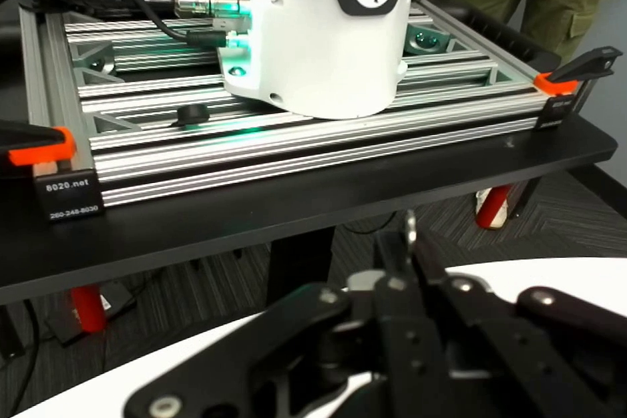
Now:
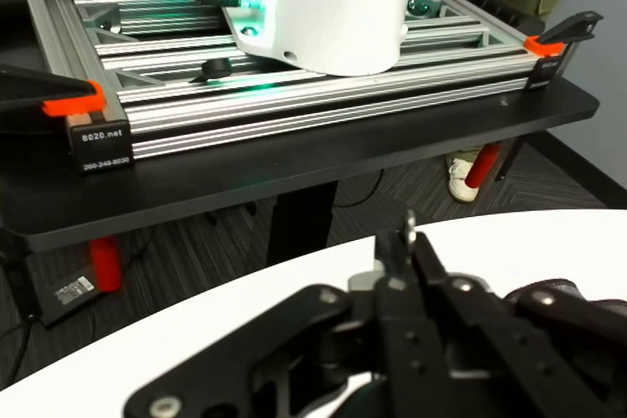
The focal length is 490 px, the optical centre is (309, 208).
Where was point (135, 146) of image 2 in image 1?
[105, 194]
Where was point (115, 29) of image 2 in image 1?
[108, 66]
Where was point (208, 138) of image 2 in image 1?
[183, 185]
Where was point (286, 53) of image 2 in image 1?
[272, 94]
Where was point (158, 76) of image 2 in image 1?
[140, 118]
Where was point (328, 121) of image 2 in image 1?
[311, 166]
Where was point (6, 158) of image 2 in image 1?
out of view
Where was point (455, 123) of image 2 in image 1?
[453, 167]
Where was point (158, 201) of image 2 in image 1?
[123, 254]
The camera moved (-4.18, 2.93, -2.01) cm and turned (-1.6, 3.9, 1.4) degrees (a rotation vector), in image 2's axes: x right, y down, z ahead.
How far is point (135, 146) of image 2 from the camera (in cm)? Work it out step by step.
Match in image 1: (105, 194)
Lens distortion: small
With the camera's turn undone = (105, 194) rotated by (1.6, -3.9, -1.4) degrees = (64, 185)
Disparity in x = 64 - 135 = -71 px
Pixels from centre = 64 - 309 = -245 px
Depth = (focal length * move right - pixels from centre * move ahead) / disparity = (490 * (-4.18) - (-245) * (-2.01)) / (-71) = (-2048.2 - 492.45) / (-71) = -2540.65 / (-71) = 35.8 cm
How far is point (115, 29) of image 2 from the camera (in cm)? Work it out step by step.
Match in image 1: (108, 66)
Lens distortion: small
With the camera's turn undone = (108, 66) rotated by (1.6, -3.9, -1.4) degrees = (62, 52)
Disparity in x = 62 - 115 = -53 px
Pixels from centre = 62 - 309 = -247 px
Depth = (focal length * move right - pixels from centre * move ahead) / disparity = (490 * (-4.18) - (-247) * (-2.01)) / (-53) = (-2048.2 - 496.47) / (-53) = -2544.67 / (-53) = 48.0 cm
